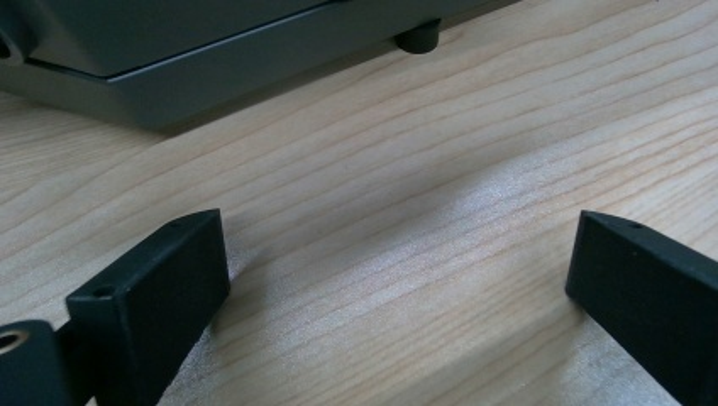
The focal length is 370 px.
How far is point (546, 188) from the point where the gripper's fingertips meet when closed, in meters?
0.049

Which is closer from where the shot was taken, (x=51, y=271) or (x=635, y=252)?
(x=635, y=252)

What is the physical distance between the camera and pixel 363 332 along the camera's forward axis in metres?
0.094

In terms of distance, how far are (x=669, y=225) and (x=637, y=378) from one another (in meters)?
0.051

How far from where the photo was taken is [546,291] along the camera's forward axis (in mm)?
92

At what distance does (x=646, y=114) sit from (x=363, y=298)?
0.118 meters

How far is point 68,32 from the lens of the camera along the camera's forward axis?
8.1 cm

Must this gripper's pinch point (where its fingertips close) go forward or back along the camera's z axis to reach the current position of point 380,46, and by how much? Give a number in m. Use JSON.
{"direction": "forward", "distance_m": 0.030}

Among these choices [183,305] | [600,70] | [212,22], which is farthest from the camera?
[600,70]

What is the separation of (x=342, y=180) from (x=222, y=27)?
5.4cm

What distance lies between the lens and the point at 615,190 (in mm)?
113

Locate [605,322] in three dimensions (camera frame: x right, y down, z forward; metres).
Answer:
(0.054, 0.026, 0.079)

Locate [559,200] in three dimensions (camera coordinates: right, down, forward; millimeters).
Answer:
(62, -1, 111)

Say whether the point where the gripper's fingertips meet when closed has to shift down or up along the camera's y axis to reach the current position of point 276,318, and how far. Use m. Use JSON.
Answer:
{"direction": "down", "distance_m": 0.024}

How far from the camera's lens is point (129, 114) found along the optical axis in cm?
10.4

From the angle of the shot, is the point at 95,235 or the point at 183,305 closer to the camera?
the point at 183,305

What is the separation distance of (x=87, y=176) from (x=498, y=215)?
0.418ft

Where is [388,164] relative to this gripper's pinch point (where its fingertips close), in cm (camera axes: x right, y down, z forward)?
(-0.1, -1.9, 0.5)

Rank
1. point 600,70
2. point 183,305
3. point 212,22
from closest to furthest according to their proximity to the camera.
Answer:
point 183,305
point 212,22
point 600,70

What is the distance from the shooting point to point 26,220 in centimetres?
10.7

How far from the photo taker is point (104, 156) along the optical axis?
117 millimetres

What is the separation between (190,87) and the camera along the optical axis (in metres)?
0.106

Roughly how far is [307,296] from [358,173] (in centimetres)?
4.1

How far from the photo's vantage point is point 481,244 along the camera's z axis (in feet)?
0.344

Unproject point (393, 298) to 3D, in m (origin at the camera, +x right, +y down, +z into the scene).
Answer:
(0.010, 0.026, 0.098)

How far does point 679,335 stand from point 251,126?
0.120 metres

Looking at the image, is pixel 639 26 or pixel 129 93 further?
pixel 639 26
